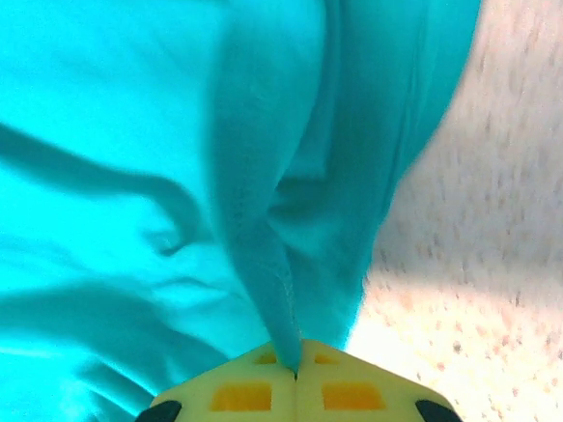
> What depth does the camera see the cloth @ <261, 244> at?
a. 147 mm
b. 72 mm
a
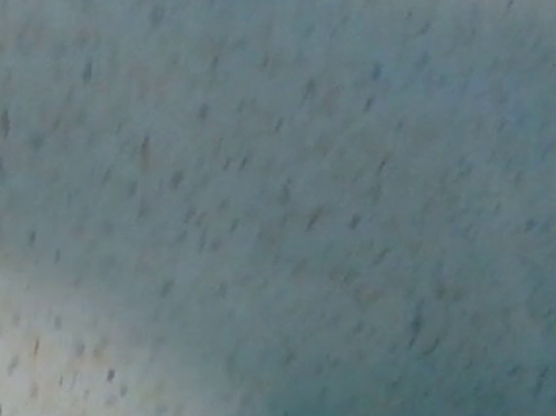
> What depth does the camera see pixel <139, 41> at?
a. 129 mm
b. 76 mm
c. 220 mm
c
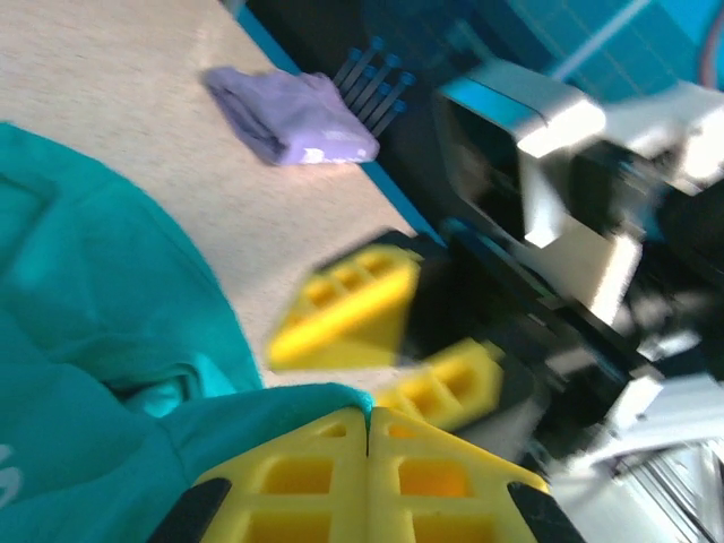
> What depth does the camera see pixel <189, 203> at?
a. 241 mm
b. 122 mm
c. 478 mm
c
